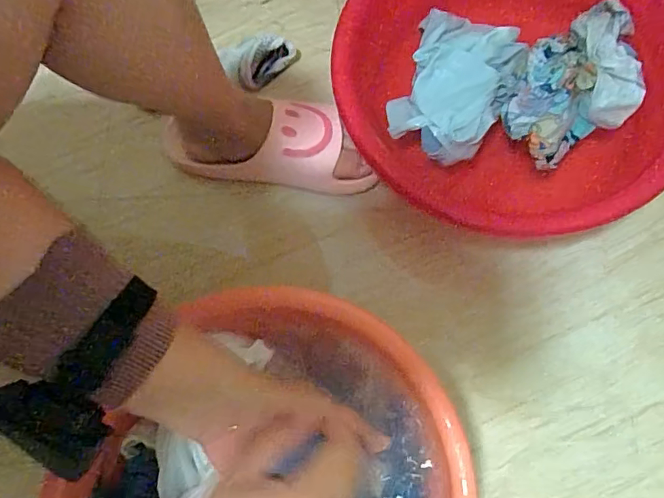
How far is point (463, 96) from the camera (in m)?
0.526
